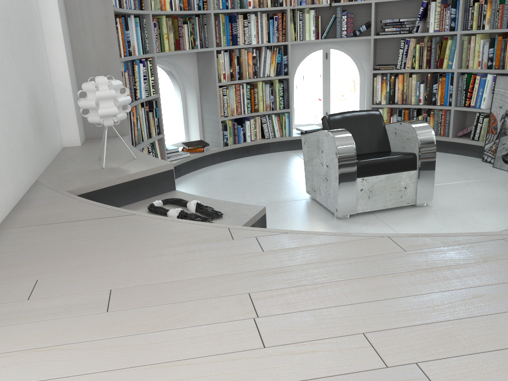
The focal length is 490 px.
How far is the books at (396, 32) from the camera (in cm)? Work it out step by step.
Opposite edges: (376, 33), (412, 31)
Actual size ≈ 41.0 cm
Size in the image = √((412 − 376)² + (33 − 31)²) = 36 px
Depth = focal length × actual size / size in the image = 490 × 41.0 / 36 = 558.1 cm
